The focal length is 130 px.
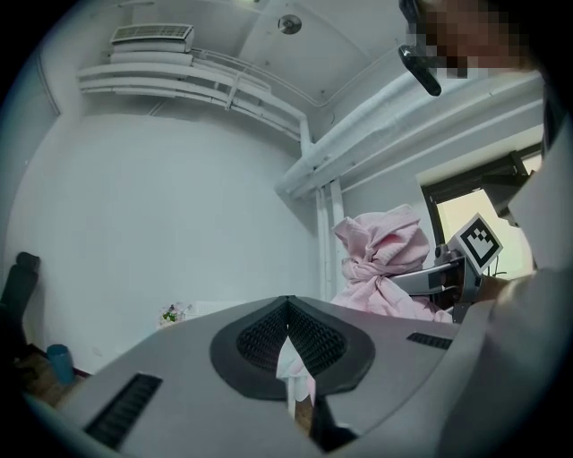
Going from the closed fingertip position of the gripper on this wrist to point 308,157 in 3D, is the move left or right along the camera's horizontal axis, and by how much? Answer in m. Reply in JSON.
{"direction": "right", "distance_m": 0.156}

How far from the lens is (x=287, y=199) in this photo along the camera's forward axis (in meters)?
1.387

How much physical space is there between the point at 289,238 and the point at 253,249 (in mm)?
493

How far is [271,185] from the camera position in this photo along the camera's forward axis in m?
1.694

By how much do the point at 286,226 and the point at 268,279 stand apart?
0.669 meters

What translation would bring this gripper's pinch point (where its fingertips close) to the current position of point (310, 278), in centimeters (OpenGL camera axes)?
(25.4, -49.2, -134.3)

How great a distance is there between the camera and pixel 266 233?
147.7 centimetres

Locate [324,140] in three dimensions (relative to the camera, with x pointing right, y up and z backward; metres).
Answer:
(0.265, 0.628, -0.830)

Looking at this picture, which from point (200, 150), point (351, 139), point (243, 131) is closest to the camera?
point (351, 139)

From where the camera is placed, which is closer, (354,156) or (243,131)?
(354,156)

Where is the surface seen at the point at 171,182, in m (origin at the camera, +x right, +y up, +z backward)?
(-1.060, 0.436, -0.985)

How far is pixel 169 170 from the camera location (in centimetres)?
98.7

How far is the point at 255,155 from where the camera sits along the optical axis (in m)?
1.644

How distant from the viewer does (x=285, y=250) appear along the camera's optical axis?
61.80 inches

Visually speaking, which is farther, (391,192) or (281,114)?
(281,114)

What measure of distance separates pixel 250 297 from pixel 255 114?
1918mm

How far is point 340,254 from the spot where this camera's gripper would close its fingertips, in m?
1.169

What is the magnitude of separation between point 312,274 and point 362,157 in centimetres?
122.7

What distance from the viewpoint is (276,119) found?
140.1 cm

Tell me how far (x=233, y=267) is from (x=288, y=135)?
67.26 inches

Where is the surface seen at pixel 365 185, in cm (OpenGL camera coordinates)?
(71.3, 40.4, -108.9)

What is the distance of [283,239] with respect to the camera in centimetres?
159.8

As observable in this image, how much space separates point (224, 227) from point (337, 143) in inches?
46.12

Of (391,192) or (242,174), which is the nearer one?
(391,192)

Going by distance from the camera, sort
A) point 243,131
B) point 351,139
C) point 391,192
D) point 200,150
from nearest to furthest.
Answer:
point 351,139, point 391,192, point 200,150, point 243,131

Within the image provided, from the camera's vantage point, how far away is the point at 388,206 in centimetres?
93.5

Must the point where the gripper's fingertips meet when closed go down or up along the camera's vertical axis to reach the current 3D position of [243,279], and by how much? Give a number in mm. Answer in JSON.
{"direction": "down", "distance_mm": 412}
